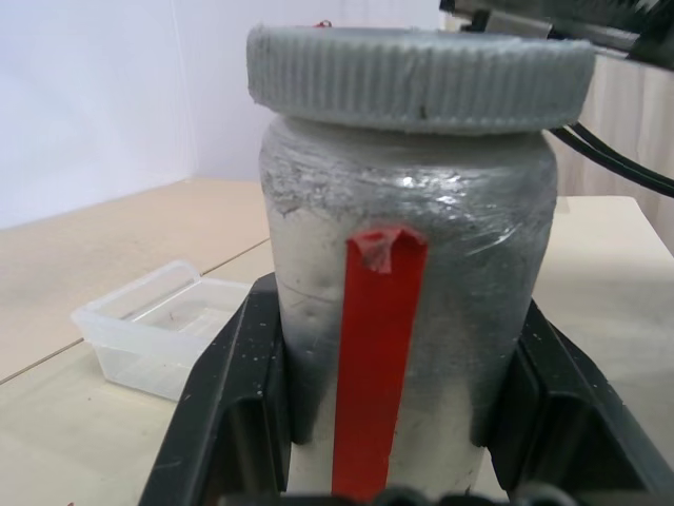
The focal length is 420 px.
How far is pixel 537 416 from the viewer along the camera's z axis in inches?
2.40

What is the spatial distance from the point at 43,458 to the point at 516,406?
21.4 cm

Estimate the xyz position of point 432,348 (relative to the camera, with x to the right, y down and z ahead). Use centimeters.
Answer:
(1.4, 1.3, 5.9)

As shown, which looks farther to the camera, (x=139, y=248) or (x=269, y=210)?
(x=139, y=248)

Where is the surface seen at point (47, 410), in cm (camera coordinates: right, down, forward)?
(-15.4, 8.3, 21.8)

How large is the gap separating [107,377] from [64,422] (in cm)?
3.2

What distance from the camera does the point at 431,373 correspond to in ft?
0.199

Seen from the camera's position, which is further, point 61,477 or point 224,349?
point 61,477

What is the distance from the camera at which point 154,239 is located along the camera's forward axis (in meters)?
0.471

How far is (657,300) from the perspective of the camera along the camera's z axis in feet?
0.906

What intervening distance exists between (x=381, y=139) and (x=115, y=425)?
21.3 cm

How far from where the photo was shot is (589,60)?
5.6 cm

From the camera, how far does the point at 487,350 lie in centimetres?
6.1

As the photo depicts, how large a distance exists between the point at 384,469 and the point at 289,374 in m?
0.023

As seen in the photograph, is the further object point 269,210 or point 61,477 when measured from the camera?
point 61,477

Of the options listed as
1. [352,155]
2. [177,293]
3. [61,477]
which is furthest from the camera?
[177,293]

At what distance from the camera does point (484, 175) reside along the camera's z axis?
5.5cm

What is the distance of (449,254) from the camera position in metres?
0.055

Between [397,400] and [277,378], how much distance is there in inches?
0.72

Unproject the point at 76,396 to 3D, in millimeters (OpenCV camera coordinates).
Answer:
(-144, 79, 227)

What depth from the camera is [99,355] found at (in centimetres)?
23.6

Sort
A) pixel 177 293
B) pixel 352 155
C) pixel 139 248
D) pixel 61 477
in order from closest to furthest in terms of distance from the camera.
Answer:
pixel 352 155, pixel 61 477, pixel 177 293, pixel 139 248

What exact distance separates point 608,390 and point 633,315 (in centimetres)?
25.2
